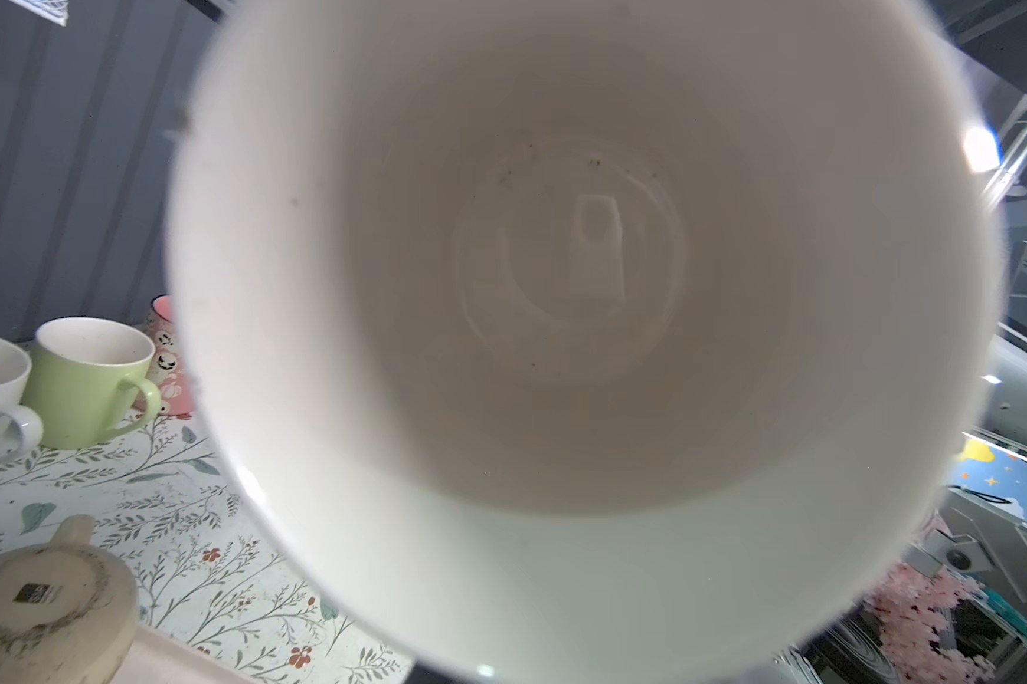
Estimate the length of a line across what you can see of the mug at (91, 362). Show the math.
Actual span ≈ 12.1 cm
Opposite edges: (91, 318), (91, 445)
Apparent span = 445 - 318 = 127 px
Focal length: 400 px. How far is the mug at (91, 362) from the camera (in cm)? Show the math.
Depth = focal length · actual span / apparent span = 400 · 12.1 / 127 = 38.1 cm
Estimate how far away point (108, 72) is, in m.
0.442
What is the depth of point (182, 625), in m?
0.325
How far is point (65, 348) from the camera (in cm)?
39.2
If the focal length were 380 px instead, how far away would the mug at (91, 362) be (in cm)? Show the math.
Depth = focal length · actual span / apparent span = 380 · 12.1 / 127 = 36.2 cm
